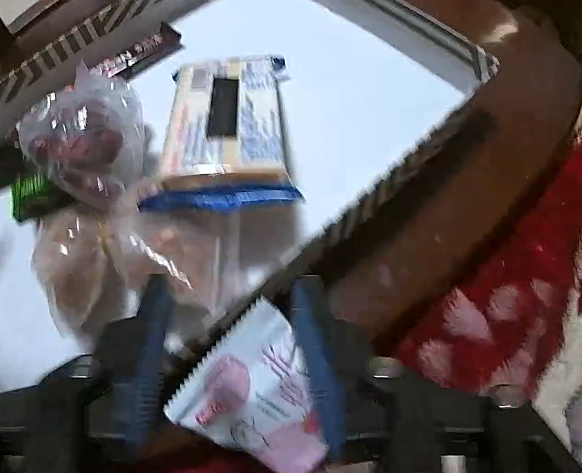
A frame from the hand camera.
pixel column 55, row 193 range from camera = 19.7 centimetres
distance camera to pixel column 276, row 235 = 21.1 centimetres
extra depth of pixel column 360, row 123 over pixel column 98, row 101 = 4.4 centimetres
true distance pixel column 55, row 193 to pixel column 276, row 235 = 11.7 centimetres
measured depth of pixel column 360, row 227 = 21.2 centimetres
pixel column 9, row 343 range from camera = 18.9 centimetres
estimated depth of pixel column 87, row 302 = 17.0 centimetres
